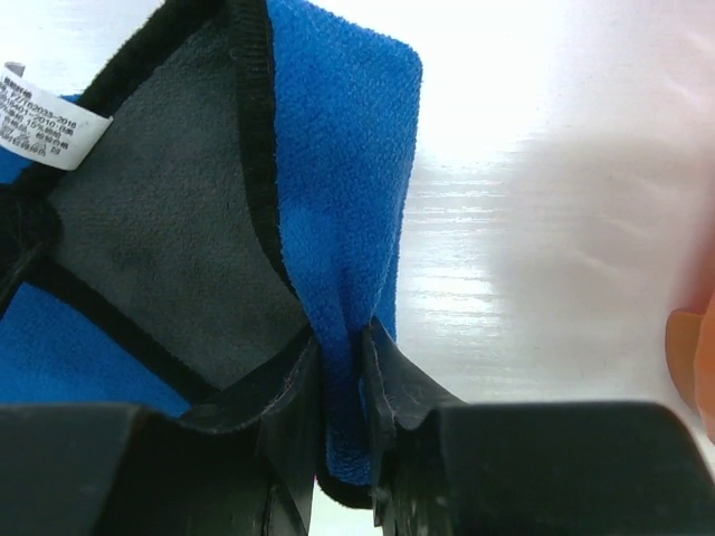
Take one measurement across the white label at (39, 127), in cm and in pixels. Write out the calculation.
Actual size ≈ 2.0 cm
Edges: (26, 156), (55, 96)
Size in the image = √((55 − 26)² + (156 − 96)²) = 67 px
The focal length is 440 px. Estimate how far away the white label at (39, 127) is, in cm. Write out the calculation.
Distance = focal length × actual size / size in the image = 440 × 2.0 / 67 = 13.1 cm
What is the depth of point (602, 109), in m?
0.161
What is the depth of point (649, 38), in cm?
15.6
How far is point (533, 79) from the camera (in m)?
0.158
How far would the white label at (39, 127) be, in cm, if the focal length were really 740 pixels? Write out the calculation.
Distance = focal length × actual size / size in the image = 740 × 2.0 / 67 = 22.1 cm
